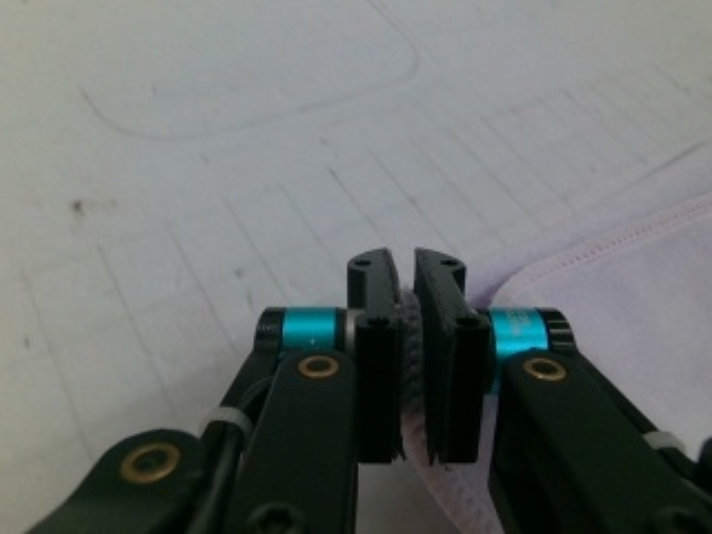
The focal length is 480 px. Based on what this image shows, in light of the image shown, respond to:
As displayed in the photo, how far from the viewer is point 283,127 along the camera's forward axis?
181 millimetres

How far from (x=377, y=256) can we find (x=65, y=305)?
0.279ft

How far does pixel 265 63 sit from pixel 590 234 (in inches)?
5.76

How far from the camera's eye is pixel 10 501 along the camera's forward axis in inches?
3.95

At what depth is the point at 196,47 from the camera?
197 mm

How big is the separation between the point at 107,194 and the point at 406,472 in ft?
0.39

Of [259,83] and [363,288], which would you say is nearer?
[363,288]

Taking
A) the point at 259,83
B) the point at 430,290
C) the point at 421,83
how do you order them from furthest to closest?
the point at 421,83, the point at 259,83, the point at 430,290

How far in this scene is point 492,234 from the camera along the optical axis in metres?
0.17

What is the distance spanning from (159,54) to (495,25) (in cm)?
17.4

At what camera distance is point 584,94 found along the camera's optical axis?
239 mm

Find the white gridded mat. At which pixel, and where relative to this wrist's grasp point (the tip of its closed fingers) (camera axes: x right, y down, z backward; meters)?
[103, 223], offset (-0.084, -0.020, -0.028)

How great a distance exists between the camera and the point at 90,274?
132mm

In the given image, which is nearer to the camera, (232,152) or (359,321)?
(359,321)

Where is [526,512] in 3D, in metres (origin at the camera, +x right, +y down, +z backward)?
(0.024, 0.035, -0.068)

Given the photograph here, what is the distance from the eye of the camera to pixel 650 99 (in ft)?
0.82

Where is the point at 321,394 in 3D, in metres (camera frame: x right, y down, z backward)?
(-0.005, 0.017, -0.064)

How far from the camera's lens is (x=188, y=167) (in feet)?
0.53
